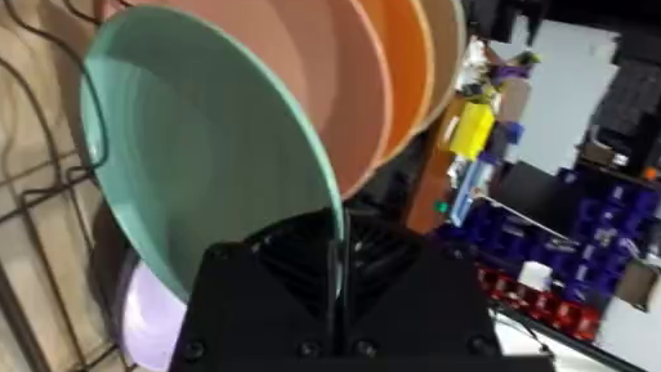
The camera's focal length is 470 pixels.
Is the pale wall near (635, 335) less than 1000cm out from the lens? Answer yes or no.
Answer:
Yes
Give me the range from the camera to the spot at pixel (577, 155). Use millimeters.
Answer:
3838mm
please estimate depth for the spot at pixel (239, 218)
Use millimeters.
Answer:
223mm
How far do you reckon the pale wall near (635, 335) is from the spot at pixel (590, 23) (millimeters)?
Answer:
2625mm
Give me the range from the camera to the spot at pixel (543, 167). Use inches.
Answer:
152.6in
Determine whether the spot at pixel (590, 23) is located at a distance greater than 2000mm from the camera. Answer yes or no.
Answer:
Yes
